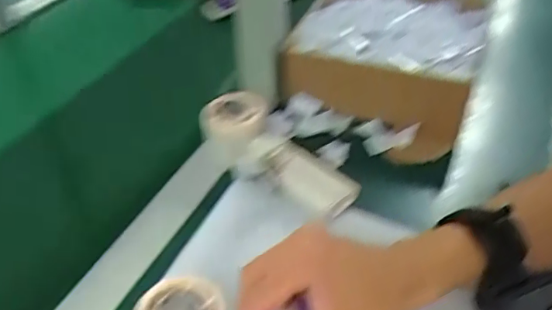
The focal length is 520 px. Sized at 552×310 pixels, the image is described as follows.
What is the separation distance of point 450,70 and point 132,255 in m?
0.359

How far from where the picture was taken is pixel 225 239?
440 millimetres

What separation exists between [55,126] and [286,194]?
0.354 meters

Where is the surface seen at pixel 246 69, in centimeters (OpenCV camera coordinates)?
(-4.1, -11.8, 71.6)

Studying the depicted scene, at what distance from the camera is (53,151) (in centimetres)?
71.3

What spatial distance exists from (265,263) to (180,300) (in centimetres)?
6.0

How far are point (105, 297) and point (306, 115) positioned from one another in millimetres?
280

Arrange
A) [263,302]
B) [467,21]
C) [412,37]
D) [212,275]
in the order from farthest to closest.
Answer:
1. [467,21]
2. [412,37]
3. [212,275]
4. [263,302]

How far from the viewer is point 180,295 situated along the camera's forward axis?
336mm

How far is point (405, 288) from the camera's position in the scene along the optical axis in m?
0.342

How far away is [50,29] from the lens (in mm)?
658

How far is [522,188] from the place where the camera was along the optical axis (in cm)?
43.6

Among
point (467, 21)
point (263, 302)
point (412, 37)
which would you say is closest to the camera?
point (263, 302)

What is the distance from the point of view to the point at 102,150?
752 mm

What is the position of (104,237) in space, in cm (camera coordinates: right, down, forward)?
(-32.0, 15.4, 96.6)

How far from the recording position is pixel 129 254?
45.2 centimetres

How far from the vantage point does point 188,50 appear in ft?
2.563

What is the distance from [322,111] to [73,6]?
293 mm

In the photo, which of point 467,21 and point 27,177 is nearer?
point 467,21

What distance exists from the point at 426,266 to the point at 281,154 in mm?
185

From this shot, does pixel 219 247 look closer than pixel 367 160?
Yes

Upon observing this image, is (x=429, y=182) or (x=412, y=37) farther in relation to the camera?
(x=412, y=37)

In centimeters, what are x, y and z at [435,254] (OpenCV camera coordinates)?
(11.2, 7.0, 36.5)
